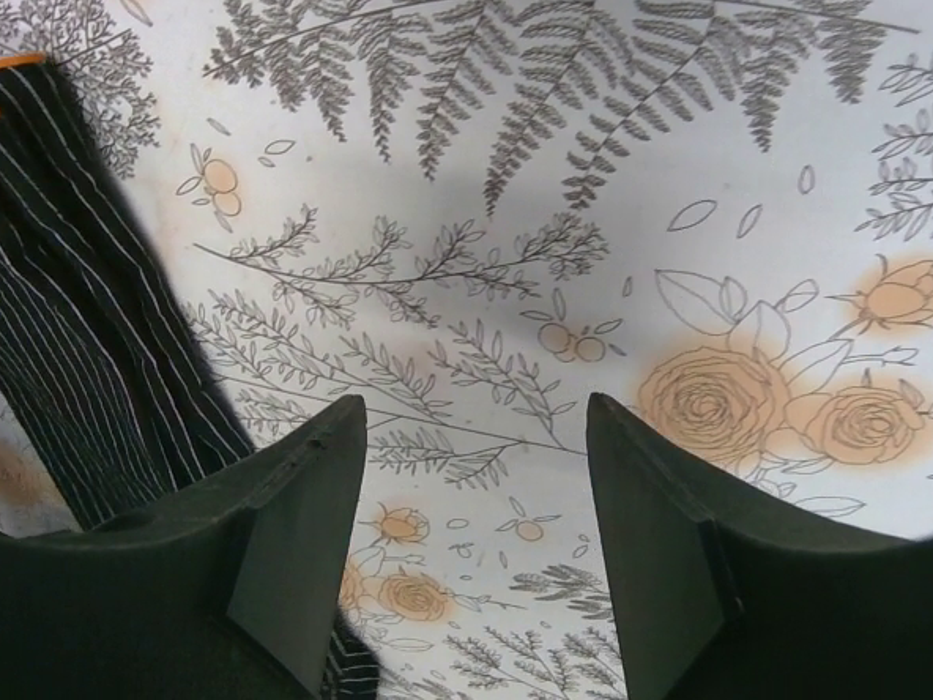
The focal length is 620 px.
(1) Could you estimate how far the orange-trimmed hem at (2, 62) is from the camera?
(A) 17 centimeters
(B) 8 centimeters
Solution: A
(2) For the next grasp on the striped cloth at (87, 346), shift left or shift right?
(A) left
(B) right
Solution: A
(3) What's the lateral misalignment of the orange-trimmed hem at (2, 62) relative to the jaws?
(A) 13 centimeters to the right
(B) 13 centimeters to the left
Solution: B
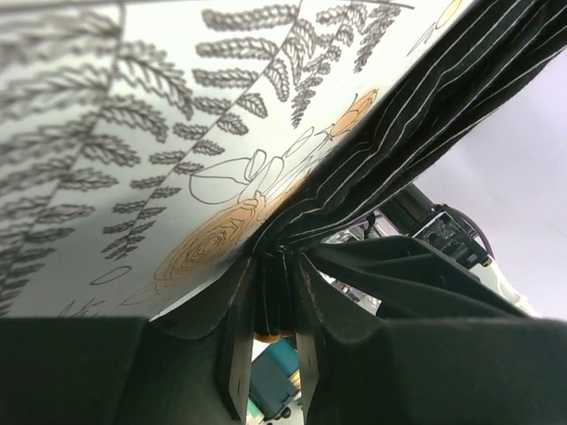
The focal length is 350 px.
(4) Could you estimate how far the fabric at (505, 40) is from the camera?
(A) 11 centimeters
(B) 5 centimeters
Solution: A
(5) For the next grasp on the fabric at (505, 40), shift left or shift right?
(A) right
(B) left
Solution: A
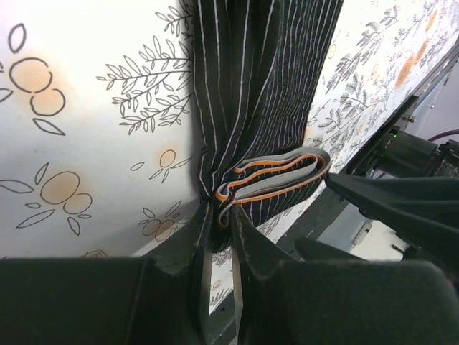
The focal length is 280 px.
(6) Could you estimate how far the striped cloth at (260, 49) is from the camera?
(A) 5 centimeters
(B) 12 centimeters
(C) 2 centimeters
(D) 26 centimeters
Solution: B
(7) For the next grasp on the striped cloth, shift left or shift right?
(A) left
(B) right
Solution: B
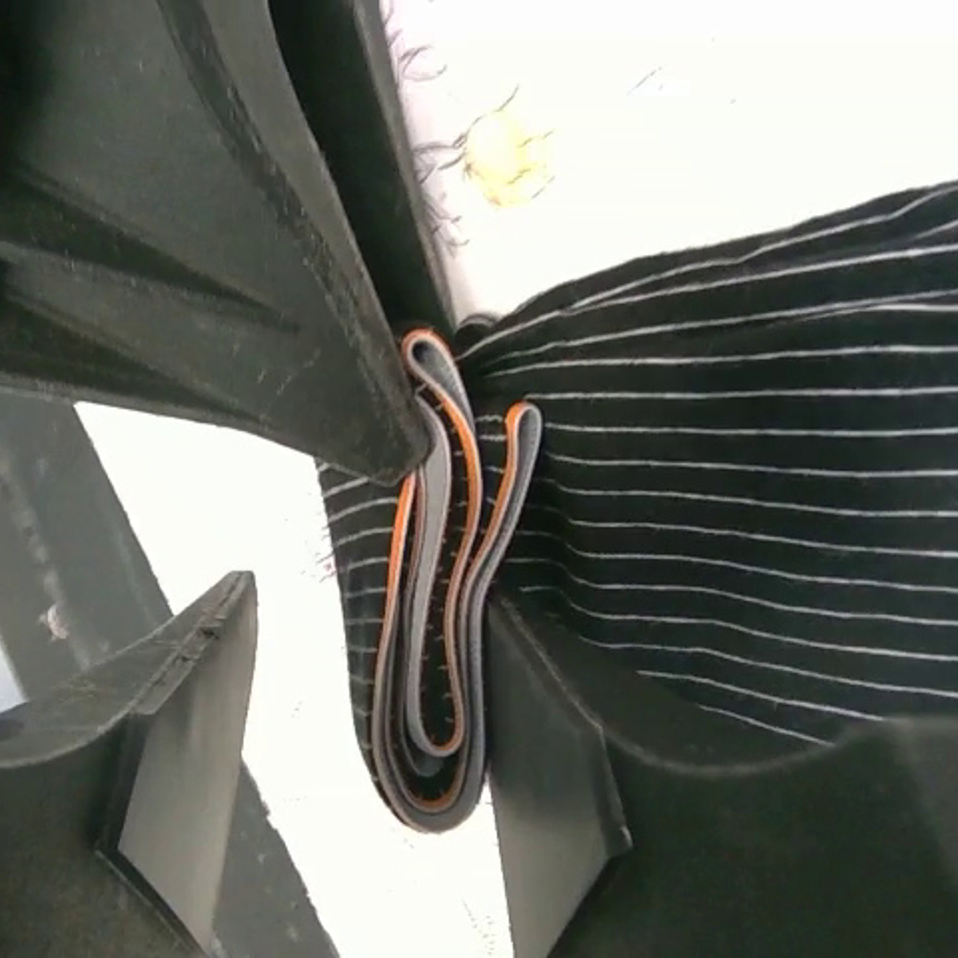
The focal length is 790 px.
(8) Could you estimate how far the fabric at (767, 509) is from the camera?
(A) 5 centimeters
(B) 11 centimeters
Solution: B
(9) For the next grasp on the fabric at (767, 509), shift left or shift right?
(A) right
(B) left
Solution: A
